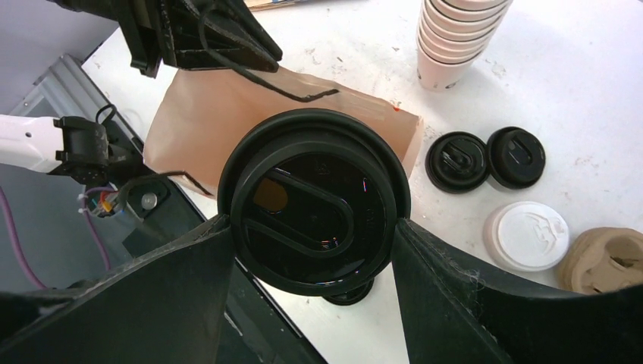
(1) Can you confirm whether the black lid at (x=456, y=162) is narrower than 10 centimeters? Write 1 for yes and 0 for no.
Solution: 1
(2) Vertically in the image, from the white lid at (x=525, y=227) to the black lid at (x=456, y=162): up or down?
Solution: Up
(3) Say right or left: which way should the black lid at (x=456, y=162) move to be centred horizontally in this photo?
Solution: Left
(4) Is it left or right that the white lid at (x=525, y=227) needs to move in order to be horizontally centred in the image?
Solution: Left
